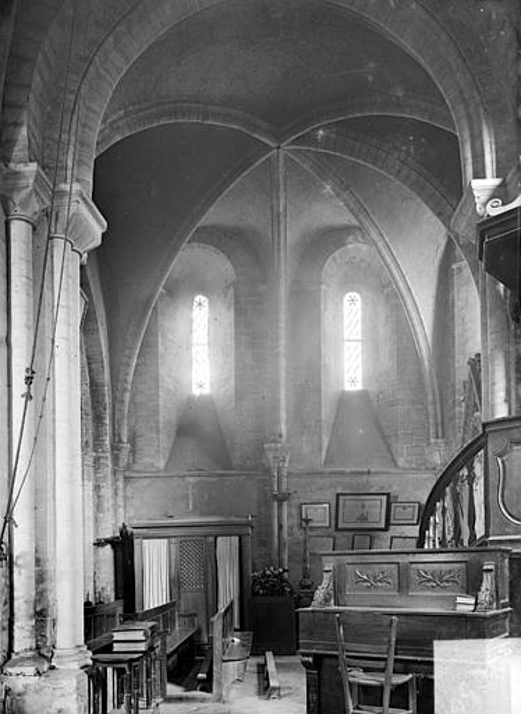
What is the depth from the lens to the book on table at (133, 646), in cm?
900.8
